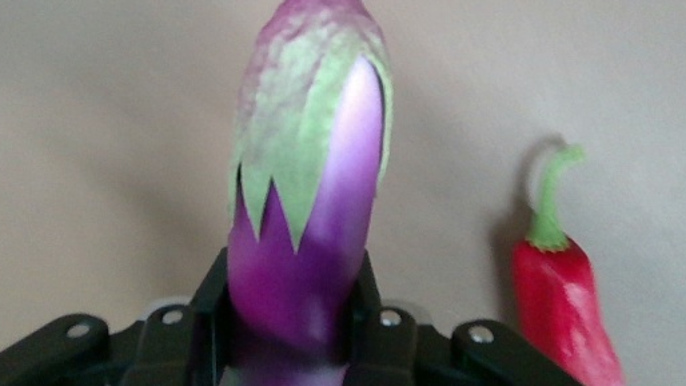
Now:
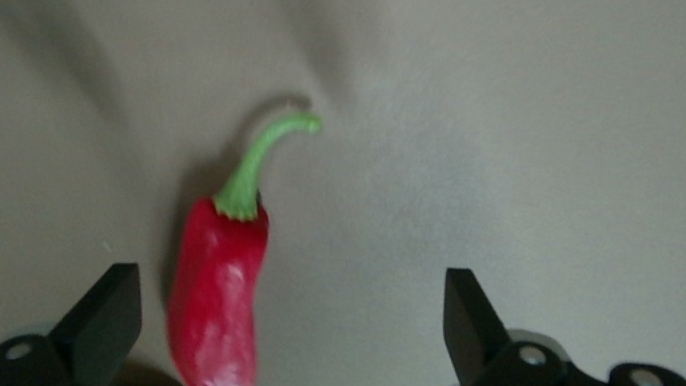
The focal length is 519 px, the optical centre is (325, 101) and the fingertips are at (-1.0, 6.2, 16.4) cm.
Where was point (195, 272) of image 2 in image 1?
[544, 299]
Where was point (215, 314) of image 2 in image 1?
[577, 328]
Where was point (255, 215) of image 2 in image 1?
[568, 243]
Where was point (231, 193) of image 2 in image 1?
[542, 231]
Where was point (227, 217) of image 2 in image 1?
[550, 250]
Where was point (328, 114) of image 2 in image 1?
[581, 140]
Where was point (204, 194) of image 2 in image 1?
[517, 238]
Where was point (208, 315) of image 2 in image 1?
[572, 331]
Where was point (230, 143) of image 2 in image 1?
[515, 194]
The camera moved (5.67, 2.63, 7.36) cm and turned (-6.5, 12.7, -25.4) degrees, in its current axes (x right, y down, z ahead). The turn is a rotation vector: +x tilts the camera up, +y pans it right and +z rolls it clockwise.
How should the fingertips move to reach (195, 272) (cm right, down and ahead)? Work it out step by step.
Match in image 1: (544, 299)
Lens distortion: small
Corrected for the turn = (544, 299) rotated by (6.5, -12.7, 25.4) degrees = (333, 272)
Parallax in x = 333 - 195 = 138 px
Pixels from centre = 333 - 325 = 8 px
Depth = (focal length × move right - pixels from centre × move ahead) / parallax = (519 × 5.67 - 8 × 7.36) / 138 = (2942.73 - 58.88) / 138 = 2883.85 / 138 = 20.9 cm
Right of the camera = (x - centre x) × depth / focal length = (195 - 325) × 20.9 / 519 = -5.2 cm
Down from the camera = (y - centre y) × depth / focal length = (272 - 101) × 20.9 / 519 = 6.9 cm
From the fingertips = (right, down, depth) - fingertips = (-5.2, 6.9, 20.9) - (-1.0, 6.2, 16.4) = (-4.2, 0.7, 4.5) cm
Between the fingers? no
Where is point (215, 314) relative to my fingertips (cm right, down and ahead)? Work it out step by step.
Match in image 1: (577, 328)
Lens distortion: small
Corrected for the turn = (577, 328) rotated by (6.5, -12.7, 25.4) degrees = (348, 305)
Parallax in x = 348 - 215 = 133 px
Pixels from centre = 348 - 325 = 23 px
Depth = (focal length × move right - pixels from centre × move ahead) / parallax = (519 × 5.67 - 23 × 7.36) / 133 = (2942.73 - 169.28) / 133 = 2773.45 / 133 = 20.9 cm
Right of the camera = (x - centre x) × depth / focal length = (215 - 325) × 20.9 / 519 = -4.4 cm
Down from the camera = (y - centre y) × depth / focal length = (314 - 101) × 20.9 / 519 = 8.6 cm
From the fingertips = (right, down, depth) - fingertips = (-4.4, 8.6, 20.9) - (-1.0, 6.2, 16.4) = (-3.4, 2.4, 4.5) cm
Between the fingers? no
